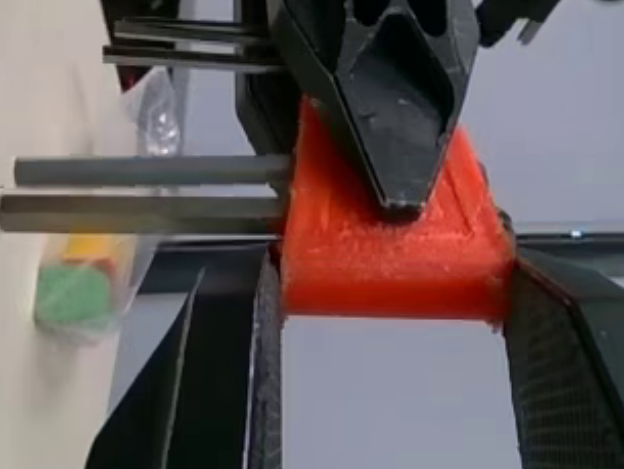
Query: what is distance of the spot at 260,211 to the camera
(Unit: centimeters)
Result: 10.3 cm.
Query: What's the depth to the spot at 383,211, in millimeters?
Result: 100 mm.
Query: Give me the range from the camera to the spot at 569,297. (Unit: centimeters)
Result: 8.0 cm.
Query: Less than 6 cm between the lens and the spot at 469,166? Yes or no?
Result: No.
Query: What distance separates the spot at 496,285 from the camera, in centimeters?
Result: 9.5 cm.
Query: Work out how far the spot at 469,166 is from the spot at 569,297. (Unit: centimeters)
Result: 2.9 cm.
